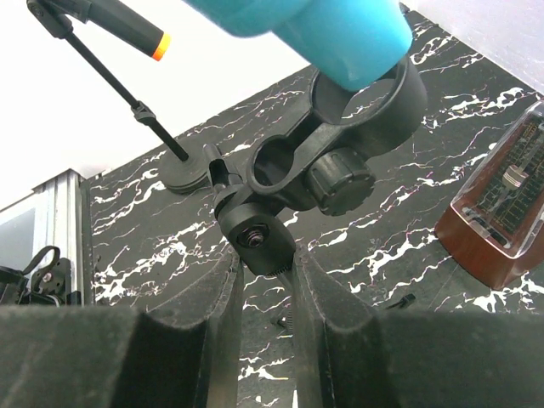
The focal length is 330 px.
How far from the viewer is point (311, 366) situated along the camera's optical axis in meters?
0.080

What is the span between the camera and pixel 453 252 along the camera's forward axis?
37.4cm

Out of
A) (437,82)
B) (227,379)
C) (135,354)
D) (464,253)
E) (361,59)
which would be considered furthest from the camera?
(437,82)

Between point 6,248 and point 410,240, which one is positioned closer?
point 410,240

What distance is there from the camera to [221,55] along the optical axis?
610mm

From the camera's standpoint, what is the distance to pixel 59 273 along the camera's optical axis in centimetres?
54.0

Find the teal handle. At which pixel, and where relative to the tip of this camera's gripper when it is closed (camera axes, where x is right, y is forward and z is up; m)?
(314, 25), offset (0.009, -0.091, 0.052)

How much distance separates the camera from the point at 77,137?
25.04 inches

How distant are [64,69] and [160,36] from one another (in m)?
0.279

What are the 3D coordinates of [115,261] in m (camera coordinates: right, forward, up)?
(-0.251, 0.529, -0.086)

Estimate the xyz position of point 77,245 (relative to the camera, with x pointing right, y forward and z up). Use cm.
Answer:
(-33.8, 57.5, -6.6)

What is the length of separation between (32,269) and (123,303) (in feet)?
0.554

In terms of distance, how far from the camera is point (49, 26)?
350 mm

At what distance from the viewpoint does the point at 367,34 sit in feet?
0.205

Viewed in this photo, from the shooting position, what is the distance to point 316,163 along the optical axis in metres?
0.089

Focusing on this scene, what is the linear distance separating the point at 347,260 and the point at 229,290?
344 millimetres

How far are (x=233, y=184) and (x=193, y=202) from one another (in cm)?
44.2

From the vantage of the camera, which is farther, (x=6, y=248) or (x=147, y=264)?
(x=6, y=248)
